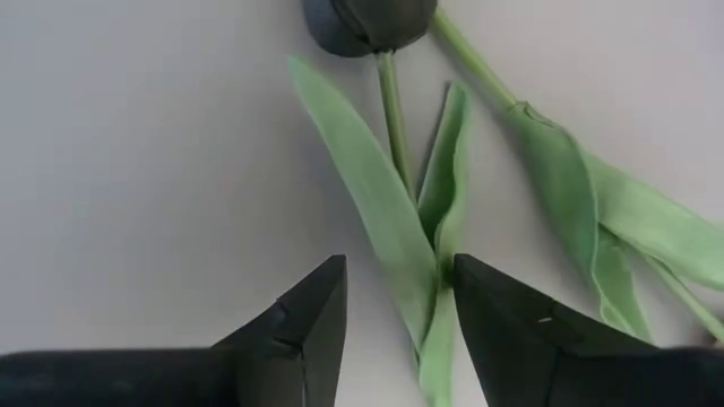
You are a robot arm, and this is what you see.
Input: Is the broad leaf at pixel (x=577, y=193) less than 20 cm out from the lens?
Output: Yes
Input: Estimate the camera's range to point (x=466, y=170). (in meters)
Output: About 0.111 m
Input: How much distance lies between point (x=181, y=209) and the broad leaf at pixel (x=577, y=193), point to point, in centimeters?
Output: About 11.7 cm
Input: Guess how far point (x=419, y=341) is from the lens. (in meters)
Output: About 0.111 m
